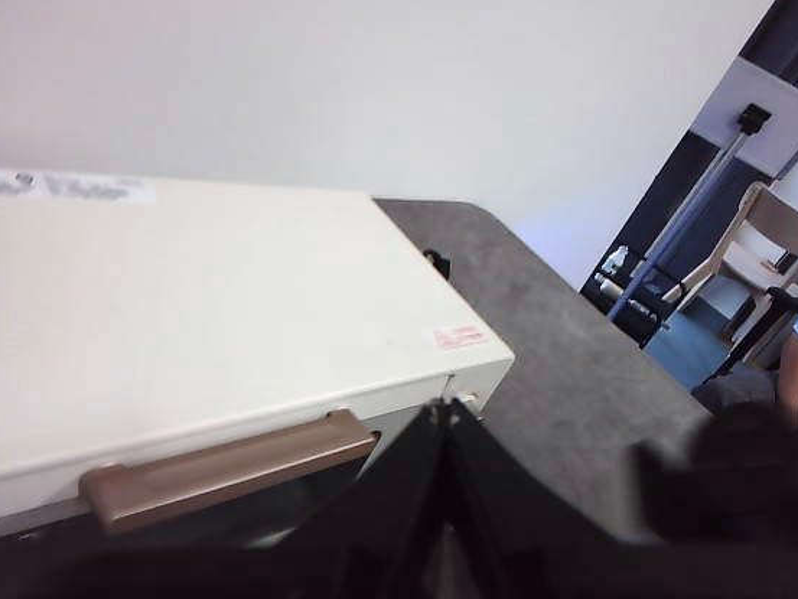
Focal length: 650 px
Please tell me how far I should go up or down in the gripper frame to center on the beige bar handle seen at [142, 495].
0.093 metres down
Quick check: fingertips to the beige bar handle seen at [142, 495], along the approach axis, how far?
approx. 0.105 metres
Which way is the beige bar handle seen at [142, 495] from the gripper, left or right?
left
